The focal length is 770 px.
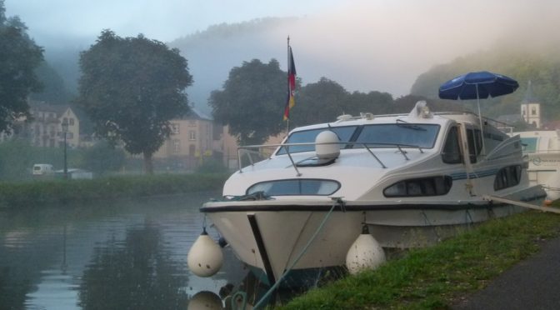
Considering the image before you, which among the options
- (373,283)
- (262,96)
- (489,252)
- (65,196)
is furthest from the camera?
(262,96)

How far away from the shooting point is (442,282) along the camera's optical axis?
7176 mm

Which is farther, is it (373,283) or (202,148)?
(202,148)

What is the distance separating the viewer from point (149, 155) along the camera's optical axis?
5294 cm

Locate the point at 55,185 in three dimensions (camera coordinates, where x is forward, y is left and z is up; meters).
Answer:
(35.38, 10.37, -1.40)

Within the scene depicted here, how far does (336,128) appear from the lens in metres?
12.7

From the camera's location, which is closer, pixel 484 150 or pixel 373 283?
pixel 373 283

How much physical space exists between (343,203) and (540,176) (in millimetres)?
10961

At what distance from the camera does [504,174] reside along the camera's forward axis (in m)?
13.9

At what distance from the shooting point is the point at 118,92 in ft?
162

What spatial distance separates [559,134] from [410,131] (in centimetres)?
1165

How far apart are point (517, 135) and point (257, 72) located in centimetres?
4174

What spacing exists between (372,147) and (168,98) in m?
40.7

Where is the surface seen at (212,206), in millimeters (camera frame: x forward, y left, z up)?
(10141, 888, -678)

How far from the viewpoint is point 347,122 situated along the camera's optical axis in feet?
42.5

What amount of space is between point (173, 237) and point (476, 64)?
97.0 ft

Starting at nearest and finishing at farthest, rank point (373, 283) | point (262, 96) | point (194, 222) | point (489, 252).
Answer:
point (373, 283) → point (489, 252) → point (194, 222) → point (262, 96)

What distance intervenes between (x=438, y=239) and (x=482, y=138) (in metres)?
3.15

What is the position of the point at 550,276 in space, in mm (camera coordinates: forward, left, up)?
(7207, -2543, -1140)

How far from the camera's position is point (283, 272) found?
959cm

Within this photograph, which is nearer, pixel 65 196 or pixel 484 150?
pixel 484 150

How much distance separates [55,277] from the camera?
11.0 metres

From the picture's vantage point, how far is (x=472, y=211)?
11672 mm
